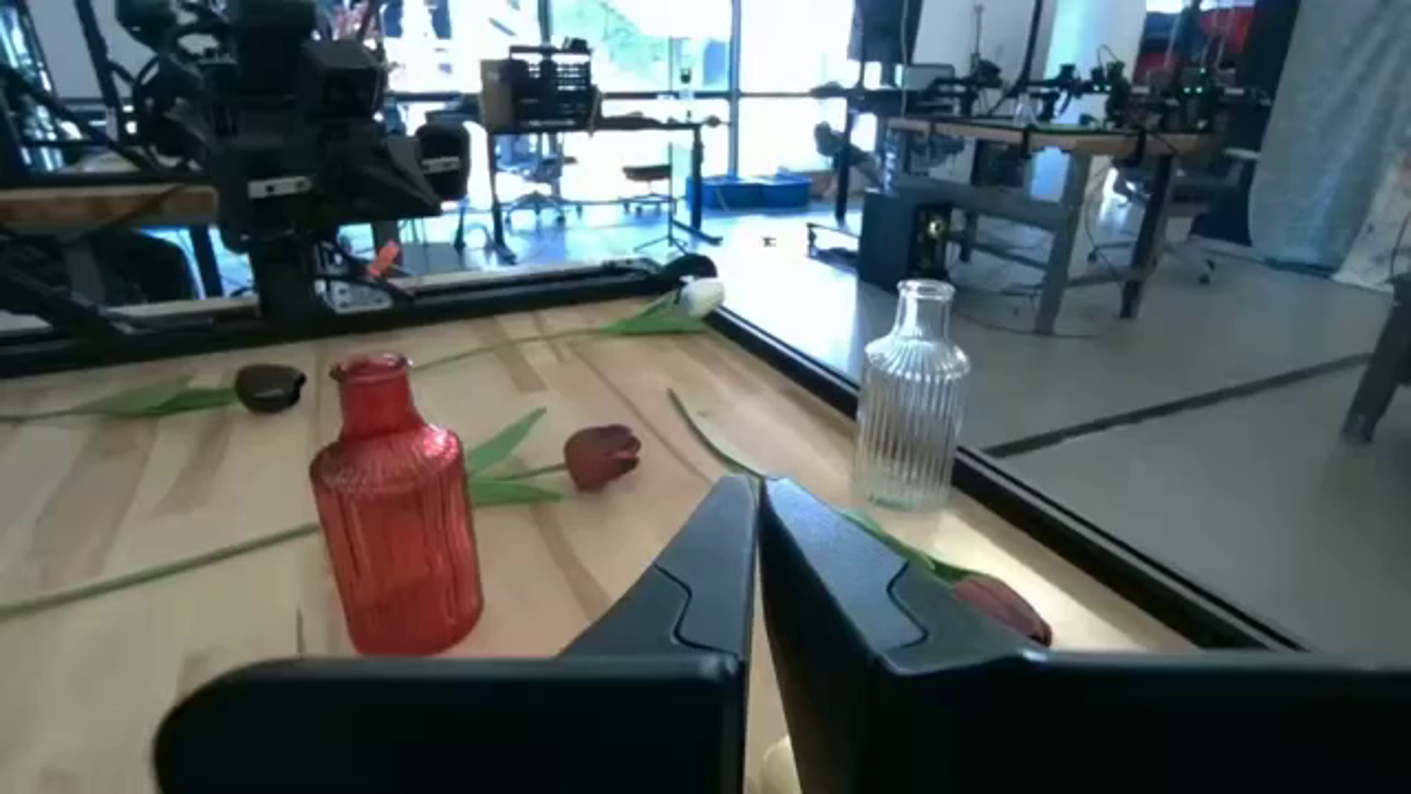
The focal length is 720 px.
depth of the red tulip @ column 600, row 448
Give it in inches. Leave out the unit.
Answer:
16.4
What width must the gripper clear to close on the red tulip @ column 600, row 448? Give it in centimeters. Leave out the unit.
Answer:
4.2
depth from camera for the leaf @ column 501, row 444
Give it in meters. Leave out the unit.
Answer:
0.441
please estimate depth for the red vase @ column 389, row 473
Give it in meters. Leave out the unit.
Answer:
0.275
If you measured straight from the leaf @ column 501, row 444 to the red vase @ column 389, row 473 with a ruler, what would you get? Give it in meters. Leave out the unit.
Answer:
0.167
